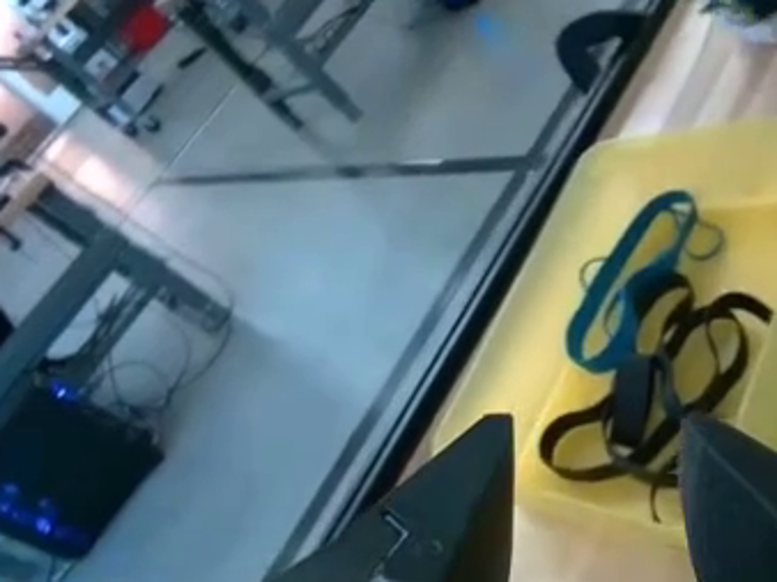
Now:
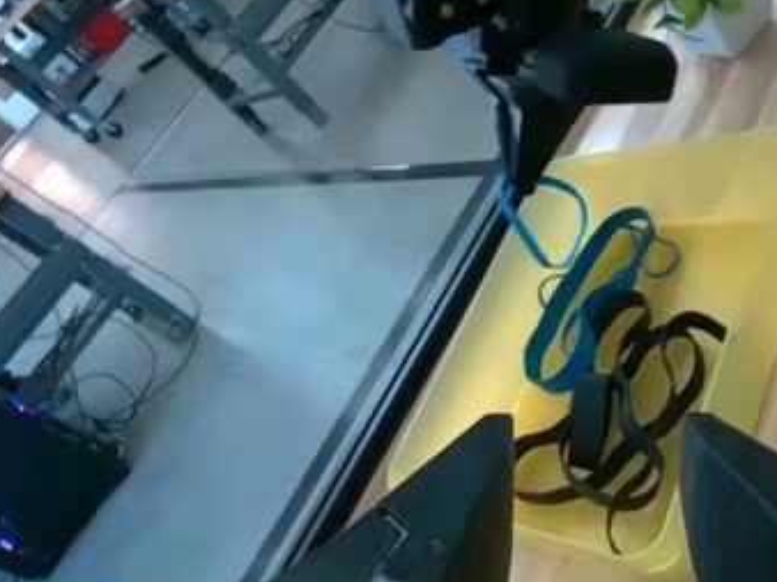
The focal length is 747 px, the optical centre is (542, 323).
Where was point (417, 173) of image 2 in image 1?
[449, 168]
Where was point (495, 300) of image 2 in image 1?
[534, 284]
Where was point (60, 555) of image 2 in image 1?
[97, 537]
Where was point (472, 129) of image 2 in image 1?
[503, 124]
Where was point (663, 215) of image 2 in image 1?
[706, 198]
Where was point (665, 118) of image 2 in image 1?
[708, 103]
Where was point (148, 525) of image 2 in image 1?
[180, 511]
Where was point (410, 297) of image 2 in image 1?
[441, 290]
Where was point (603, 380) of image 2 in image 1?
[645, 361]
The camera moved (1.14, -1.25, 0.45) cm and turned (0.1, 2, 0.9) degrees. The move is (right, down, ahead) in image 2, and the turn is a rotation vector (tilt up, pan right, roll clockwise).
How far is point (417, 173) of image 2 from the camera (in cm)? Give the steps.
Same point in image 1: (449, 168)
Lens distortion: small
With the camera's turn undone = (449, 168) rotated by (-0.1, -2, -0.9) degrees = (420, 170)
Parallax in x = 420 − 417 = 3 px, too small to triangulate
Depth ≈ 286.1 cm
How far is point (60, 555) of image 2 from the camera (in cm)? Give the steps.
Same point in image 1: (97, 537)
Lens distortion: small
With the camera's turn undone = (97, 537) rotated by (-0.1, -2, -0.9) degrees = (64, 550)
Parallax in y = 550 − 555 = -5 px, too small to triangulate
Depth ≈ 273.9 cm
